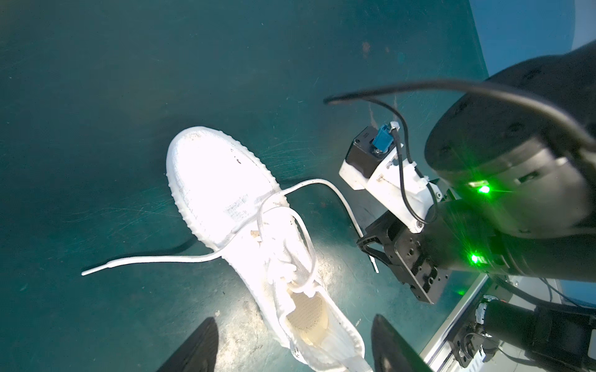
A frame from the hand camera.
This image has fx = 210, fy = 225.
Find the distance between the point at 535,221 and the camera. Use inches.
4.2
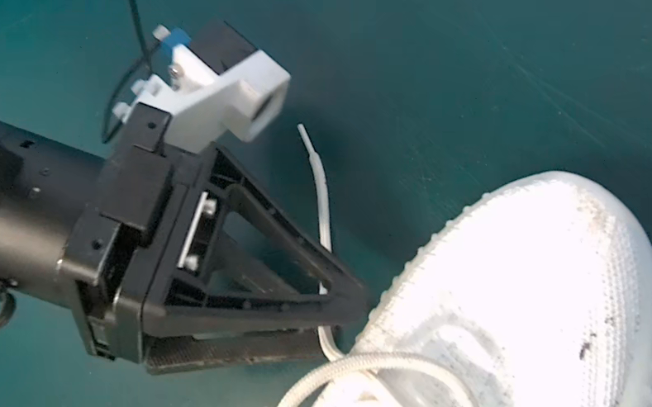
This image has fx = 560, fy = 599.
Find the distance between the point at 130,375 and the camera. Use inches.
11.5
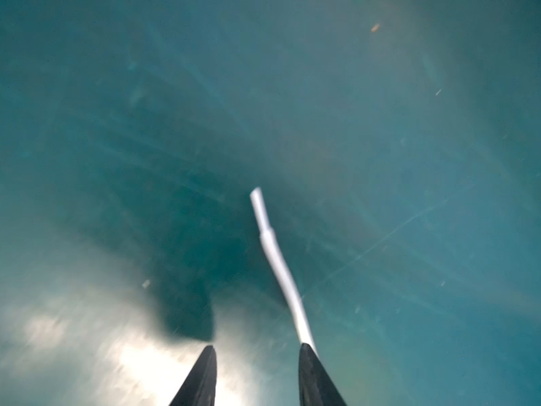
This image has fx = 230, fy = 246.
Find the distance between the point at 379,183 and the camera. Use inches.
4.7
